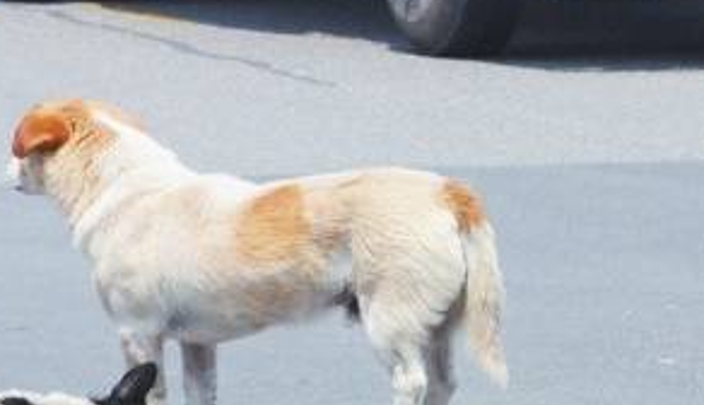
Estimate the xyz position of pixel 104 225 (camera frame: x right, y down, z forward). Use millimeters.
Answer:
(-400, 37, 12864)

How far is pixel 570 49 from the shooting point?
80.9 feet

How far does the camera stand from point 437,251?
12.2m

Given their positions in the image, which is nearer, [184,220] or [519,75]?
[184,220]

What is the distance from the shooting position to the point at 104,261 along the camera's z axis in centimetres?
1281

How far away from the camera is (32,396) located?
12235mm

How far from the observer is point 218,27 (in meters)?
26.2

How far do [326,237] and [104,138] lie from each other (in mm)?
895

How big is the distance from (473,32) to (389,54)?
2.99 feet

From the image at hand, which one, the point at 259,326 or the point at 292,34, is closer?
the point at 259,326

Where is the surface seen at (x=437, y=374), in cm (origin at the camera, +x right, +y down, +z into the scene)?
(14, 27, 1257)

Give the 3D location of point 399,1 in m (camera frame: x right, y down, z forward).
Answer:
(0.14, -0.61, 24.04)

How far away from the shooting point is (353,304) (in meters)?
12.5

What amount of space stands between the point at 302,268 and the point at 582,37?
13185 millimetres

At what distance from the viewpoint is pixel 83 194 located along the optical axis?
13028 millimetres

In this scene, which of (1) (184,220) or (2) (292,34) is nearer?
(1) (184,220)

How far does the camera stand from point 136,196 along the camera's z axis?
12887mm

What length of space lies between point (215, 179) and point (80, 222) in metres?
0.23

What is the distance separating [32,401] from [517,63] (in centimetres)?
1150

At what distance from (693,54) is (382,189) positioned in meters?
12.2

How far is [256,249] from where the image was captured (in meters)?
12.4
